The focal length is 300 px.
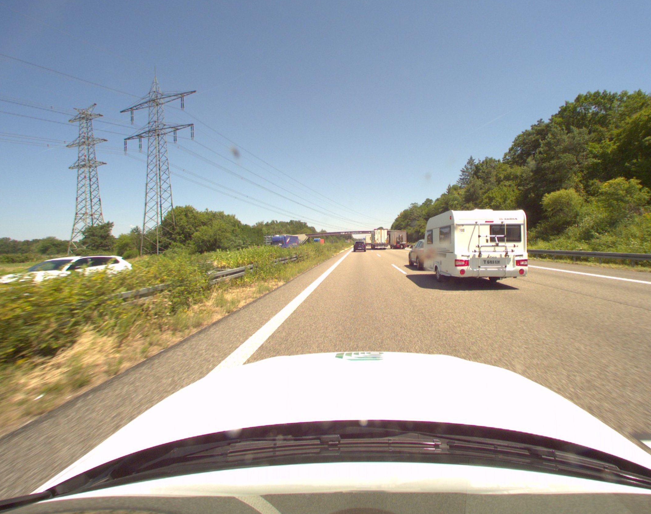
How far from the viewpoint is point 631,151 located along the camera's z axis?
82.7 feet

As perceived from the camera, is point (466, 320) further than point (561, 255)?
No

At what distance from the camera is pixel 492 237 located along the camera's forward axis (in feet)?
25.0

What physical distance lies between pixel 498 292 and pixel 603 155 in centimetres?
3372

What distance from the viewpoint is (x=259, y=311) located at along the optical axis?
6948 millimetres

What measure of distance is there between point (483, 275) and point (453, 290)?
134 cm

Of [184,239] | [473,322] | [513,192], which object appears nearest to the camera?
[473,322]

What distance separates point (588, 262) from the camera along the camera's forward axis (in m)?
16.1

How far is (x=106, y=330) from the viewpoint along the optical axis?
16.5ft

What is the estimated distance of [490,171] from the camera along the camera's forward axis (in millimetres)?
47944

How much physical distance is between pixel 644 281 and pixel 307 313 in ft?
37.6

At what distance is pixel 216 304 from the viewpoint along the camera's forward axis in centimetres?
762

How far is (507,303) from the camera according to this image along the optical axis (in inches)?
266

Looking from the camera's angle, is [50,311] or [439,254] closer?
[50,311]

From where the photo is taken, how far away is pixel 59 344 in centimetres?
444

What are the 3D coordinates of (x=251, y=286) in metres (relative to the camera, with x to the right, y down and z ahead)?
(-2.57, 1.02, 11.06)

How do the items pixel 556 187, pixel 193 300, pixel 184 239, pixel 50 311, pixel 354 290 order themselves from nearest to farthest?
pixel 50 311
pixel 193 300
pixel 354 290
pixel 556 187
pixel 184 239

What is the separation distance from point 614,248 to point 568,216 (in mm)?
9252

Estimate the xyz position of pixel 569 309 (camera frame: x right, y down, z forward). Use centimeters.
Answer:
(525, 111, 594)

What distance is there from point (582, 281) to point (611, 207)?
20027 millimetres

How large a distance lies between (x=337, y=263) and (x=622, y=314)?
1707cm

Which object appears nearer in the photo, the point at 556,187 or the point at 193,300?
the point at 193,300

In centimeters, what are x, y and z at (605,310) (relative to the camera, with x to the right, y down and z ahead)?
(589, 111, 575)
